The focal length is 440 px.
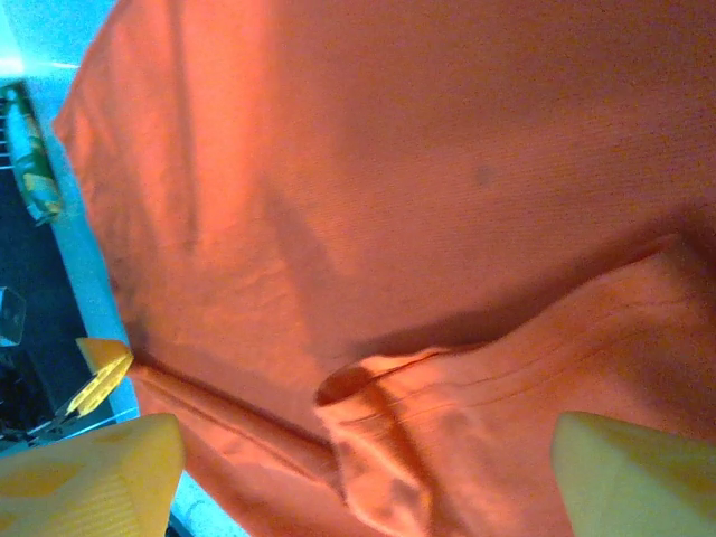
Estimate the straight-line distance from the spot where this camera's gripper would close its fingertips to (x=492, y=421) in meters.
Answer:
0.06

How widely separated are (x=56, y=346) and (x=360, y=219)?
0.73 meters

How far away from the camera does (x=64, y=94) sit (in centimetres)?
40.3

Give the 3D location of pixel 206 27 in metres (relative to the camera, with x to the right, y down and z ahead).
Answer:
(-0.071, -0.113, 0.200)

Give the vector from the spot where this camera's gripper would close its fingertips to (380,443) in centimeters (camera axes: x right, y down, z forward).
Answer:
(0.7, 3.1, 7.5)

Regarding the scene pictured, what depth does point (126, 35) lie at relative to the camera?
266mm

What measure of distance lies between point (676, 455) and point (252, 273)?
0.633ft

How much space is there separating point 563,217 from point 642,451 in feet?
0.18

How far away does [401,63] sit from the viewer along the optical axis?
0.13 meters

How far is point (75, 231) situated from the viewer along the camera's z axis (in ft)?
1.74

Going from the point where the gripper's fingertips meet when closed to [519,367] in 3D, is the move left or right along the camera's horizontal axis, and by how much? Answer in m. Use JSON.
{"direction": "right", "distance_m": 0.045}

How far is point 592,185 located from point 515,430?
76 millimetres

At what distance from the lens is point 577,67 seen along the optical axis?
3.79 inches

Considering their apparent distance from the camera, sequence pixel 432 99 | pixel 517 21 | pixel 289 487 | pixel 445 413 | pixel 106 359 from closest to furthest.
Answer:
pixel 517 21 → pixel 432 99 → pixel 445 413 → pixel 289 487 → pixel 106 359

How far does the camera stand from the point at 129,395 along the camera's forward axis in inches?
21.07

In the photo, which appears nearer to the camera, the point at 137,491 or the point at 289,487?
the point at 137,491

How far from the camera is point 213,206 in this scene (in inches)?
9.51

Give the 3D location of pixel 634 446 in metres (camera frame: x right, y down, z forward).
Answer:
(0.046, 0.029, 0.072)

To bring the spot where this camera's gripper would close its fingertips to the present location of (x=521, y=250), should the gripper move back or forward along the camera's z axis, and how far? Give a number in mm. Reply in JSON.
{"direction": "forward", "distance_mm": 24}

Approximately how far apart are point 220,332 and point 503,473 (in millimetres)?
196

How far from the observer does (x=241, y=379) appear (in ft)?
0.91

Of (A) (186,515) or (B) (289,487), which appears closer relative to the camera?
(B) (289,487)

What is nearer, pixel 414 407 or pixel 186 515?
pixel 414 407

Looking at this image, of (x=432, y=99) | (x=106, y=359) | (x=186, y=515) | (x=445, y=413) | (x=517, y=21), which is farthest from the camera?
(x=186, y=515)

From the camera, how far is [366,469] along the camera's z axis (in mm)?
176

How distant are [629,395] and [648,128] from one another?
0.06 metres

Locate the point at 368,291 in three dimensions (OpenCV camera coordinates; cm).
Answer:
(0.3, 0.7, 16.6)
